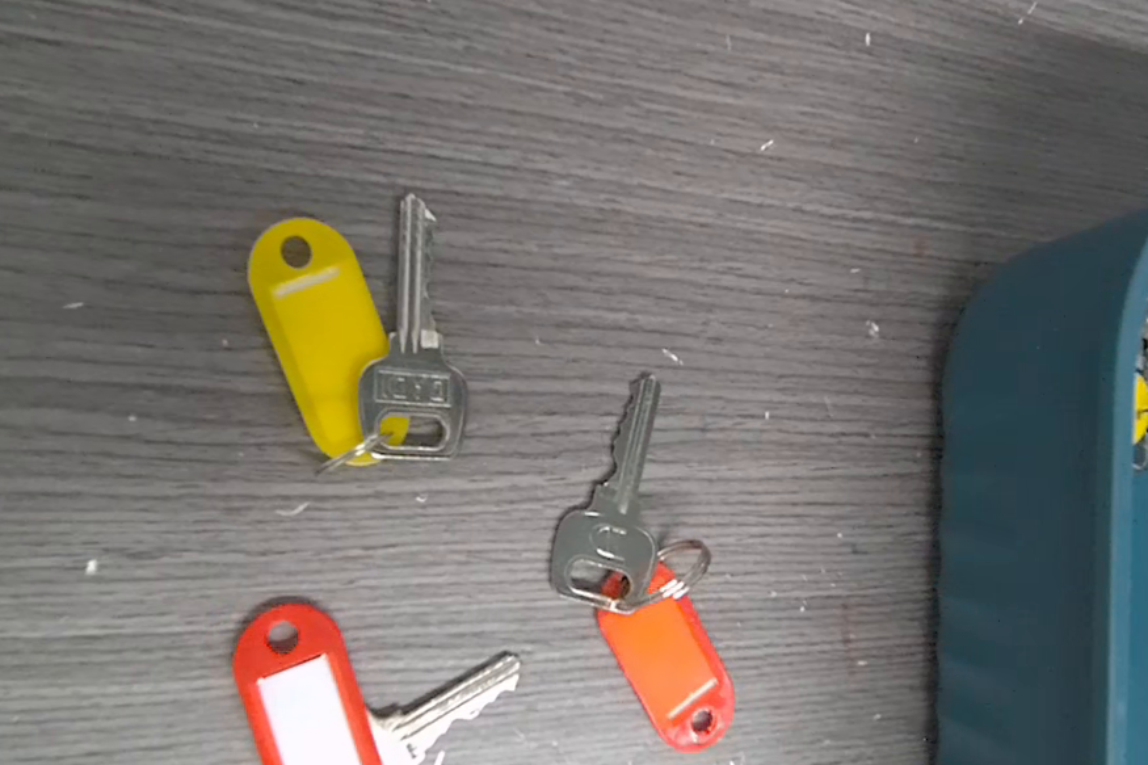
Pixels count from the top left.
Question: Hey, how wide's the yellow tag at <314, 298>?
Answer: Just about 0.022 meters.

Question: Estimate depth: the yellow tag at <314, 298>.
Answer: I'd say 0.180 meters.

